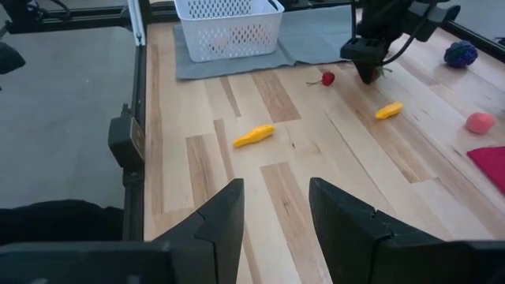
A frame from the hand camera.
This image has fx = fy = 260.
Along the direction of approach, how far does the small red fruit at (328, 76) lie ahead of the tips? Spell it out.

Thirty-seven centimetres

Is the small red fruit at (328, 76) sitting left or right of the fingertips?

Right

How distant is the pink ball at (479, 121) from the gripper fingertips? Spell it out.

Forty-two centimetres

